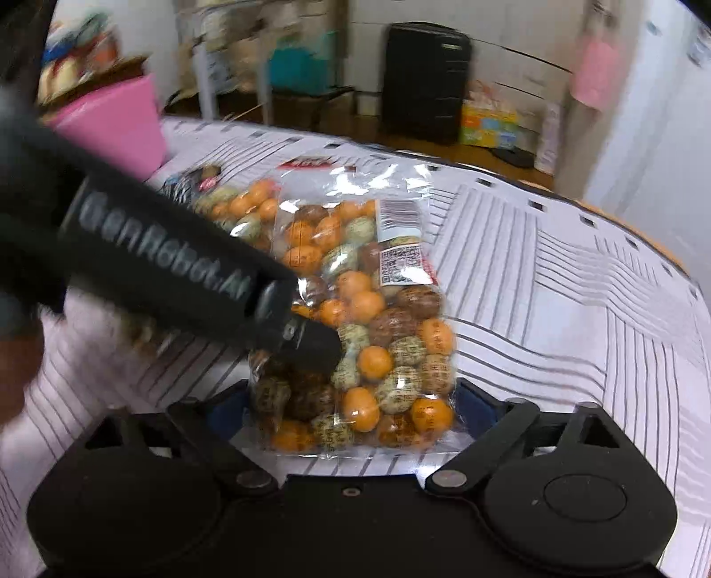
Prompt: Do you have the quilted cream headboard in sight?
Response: No.

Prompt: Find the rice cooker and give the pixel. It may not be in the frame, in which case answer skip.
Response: skip

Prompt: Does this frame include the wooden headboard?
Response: No.

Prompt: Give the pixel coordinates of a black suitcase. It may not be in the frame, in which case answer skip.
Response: (x=422, y=76)

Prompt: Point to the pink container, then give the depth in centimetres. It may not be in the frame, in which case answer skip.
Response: (x=120, y=120), 23.6 centimeters

